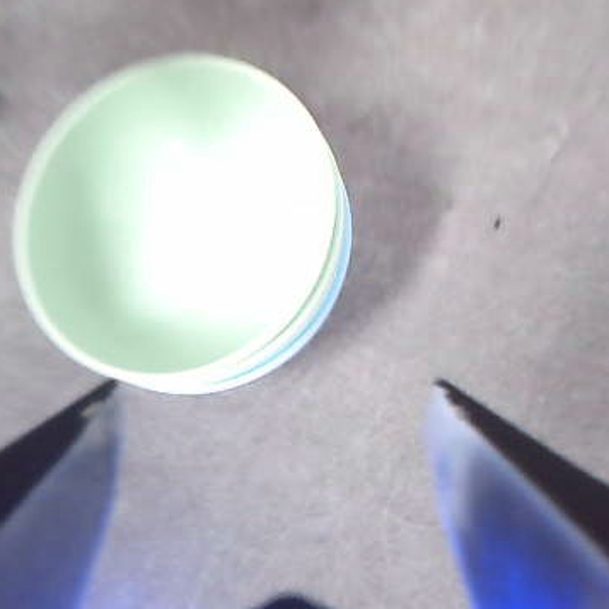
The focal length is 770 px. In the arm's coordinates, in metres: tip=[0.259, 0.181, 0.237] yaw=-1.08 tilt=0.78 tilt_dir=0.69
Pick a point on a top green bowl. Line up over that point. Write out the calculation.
Top green bowl: at (174, 212)
Where the gripper would land: (372, 504)
Error right in the image ≈ -0.089 m
Error up in the image ≈ 0.136 m
Image right, in the arm's axes = (cos(yaw), sin(yaw)) = (cos(-1.08), sin(-1.08)) = (0.471, -0.882)
Image up, in the arm's axes = (-sin(yaw), cos(yaw)) = (0.882, 0.471)
Move = error right × image right + error up × image up = -0.089 × (0.471, -0.882) + 0.136 × (0.882, 0.471) = (0.078, 0.143) m
Target = tip + move = (0.259, 0.181) + (0.078, 0.143) = (0.337, 0.324) m
Length of the move = √(0.078² + 0.143²) = 0.163 m
Lined up to begin with (within 0.02 m)? 0.163 ≥ 0.02, so no
